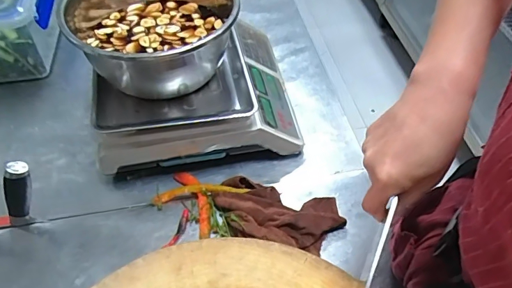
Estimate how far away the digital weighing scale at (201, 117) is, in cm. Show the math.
Opposite edges: (91, 117), (285, 84)
Real size ≈ 34.6 cm
Apparent size = sqrt((285 - 91)^2 + (117 - 84)^2) = 197 px
Focal length ≈ 400 px
Depth = focal length * real size / apparent size = 400 * 34.6 / 197 = 70.3 cm
